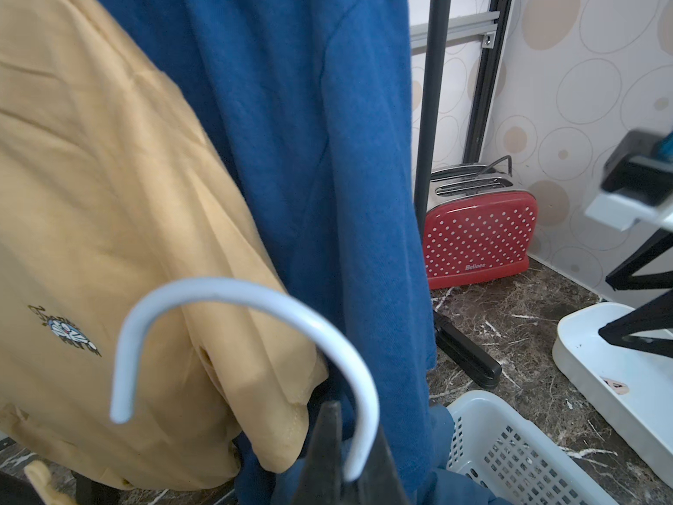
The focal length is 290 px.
- distance between the point at (109, 83) and the point at (640, 461) (mm): 639
- front-most of the point at (109, 83), the point at (106, 275): point at (109, 83)
- farther from lens, the point at (104, 476) or the point at (237, 414): point at (104, 476)
- the point at (104, 476) → the point at (106, 275) length (mm): 380
- nearest to cam (the point at (135, 123)|the point at (525, 473)): point at (135, 123)
